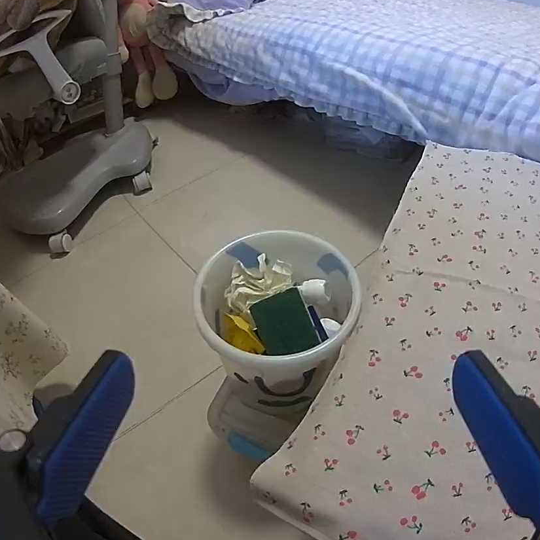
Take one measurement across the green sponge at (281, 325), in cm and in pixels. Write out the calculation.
Real size ≈ 6.0 cm
Edges: (259, 335), (309, 314)
Apparent size = √((309 - 259)² + (335 - 314)²) = 54 px
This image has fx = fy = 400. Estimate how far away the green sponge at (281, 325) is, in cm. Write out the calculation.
Depth = focal length · real size / apparent size = 400 · 6.0 / 54 = 44.4 cm
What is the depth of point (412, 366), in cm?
34.0
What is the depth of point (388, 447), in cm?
28.5
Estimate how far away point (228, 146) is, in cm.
133.8
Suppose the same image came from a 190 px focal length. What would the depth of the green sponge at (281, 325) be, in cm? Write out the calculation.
Depth = focal length · real size / apparent size = 190 · 6.0 / 54 = 21.1 cm
